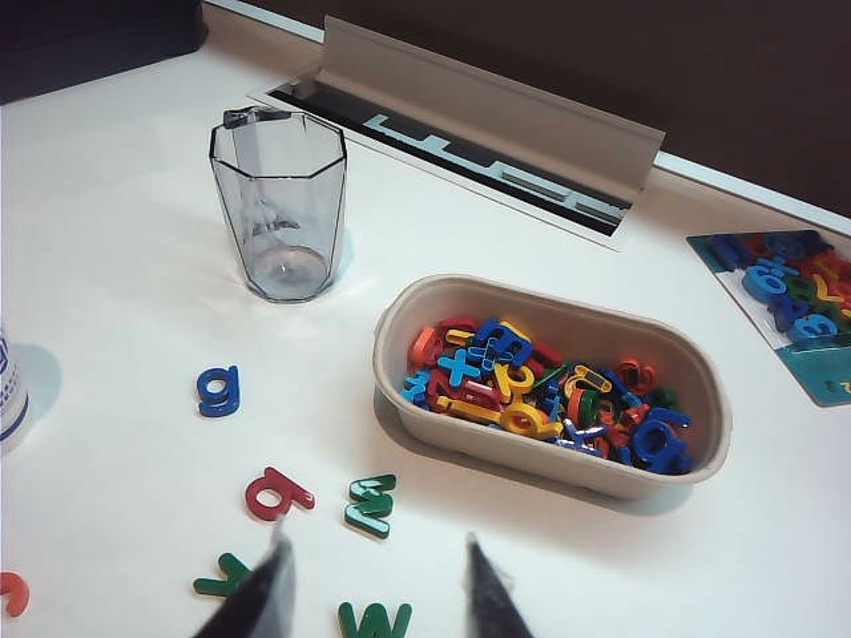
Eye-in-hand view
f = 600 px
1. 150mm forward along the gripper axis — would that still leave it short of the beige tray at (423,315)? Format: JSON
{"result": true}
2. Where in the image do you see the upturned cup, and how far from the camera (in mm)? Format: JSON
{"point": null, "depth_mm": null}
